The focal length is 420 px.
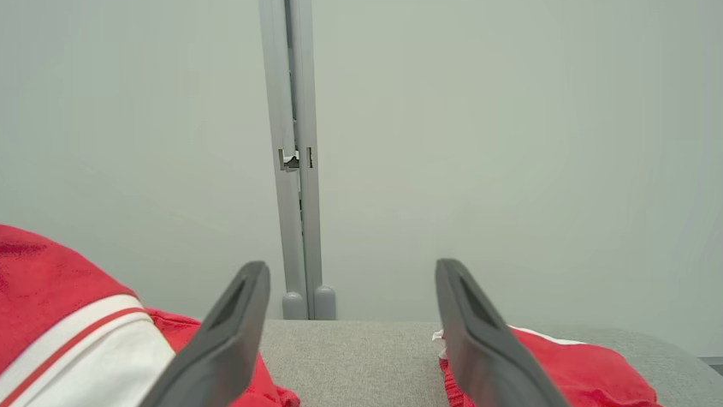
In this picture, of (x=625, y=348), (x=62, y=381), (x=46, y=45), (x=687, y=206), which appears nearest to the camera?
(x=62, y=381)

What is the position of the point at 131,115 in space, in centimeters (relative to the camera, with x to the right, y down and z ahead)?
(-36.9, -14.2, 66.3)

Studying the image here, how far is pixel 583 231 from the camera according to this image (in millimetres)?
732

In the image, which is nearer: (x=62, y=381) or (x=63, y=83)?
(x=62, y=381)

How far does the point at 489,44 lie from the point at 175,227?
0.58 metres

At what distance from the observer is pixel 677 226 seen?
731mm

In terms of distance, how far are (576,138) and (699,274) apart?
0.35 meters

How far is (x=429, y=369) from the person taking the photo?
0.36 metres

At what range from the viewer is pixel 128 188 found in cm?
69.5

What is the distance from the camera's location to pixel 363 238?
0.73m

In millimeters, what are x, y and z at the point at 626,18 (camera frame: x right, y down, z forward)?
(382, -266, 641)

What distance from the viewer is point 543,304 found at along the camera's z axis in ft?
2.53

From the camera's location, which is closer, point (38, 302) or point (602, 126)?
point (38, 302)

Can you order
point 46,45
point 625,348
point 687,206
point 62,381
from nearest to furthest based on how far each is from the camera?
point 62,381 → point 625,348 → point 46,45 → point 687,206

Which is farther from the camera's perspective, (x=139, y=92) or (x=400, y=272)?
(x=400, y=272)

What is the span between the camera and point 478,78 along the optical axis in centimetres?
66.2

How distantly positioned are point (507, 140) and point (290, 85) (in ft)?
1.15

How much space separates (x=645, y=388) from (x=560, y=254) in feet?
1.58

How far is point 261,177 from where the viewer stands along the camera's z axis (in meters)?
0.69

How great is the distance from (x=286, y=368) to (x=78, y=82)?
0.59m

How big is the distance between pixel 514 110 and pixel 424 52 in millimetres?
165

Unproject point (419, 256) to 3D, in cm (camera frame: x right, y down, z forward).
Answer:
(10.2, 9.5, 74.4)

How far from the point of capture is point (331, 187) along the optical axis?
70.8 centimetres
